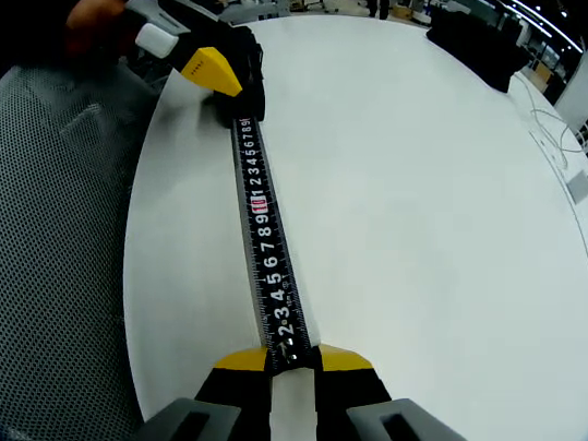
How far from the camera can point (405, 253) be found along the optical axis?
0.145m

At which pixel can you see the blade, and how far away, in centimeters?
(264, 250), 13.3 centimeters

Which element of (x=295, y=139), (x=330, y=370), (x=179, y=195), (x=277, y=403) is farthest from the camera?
(x=295, y=139)

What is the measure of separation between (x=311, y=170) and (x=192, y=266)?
112 millimetres

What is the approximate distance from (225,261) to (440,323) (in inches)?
6.02

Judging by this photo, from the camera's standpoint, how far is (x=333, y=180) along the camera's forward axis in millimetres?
171

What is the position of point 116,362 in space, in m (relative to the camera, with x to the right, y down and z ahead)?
(-0.136, 0.105, 0.111)

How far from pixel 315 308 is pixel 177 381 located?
4.18 inches

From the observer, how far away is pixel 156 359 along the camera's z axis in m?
0.116

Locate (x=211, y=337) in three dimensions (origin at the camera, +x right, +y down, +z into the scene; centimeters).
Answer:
(-5.2, 7.3, 12.5)

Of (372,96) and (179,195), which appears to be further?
(372,96)

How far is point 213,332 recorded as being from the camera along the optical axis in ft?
0.414

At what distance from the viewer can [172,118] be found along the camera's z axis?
0.218 meters

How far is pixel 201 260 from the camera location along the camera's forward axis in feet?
0.481

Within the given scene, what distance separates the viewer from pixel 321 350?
0.313 ft

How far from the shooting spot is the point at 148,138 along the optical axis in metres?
0.207

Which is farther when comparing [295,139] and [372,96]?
[372,96]

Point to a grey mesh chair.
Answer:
(39, 265)

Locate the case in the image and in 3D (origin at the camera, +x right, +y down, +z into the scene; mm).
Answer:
[238, 74], at (-43, -117, 154)

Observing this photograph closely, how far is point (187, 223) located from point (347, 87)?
0.217 metres
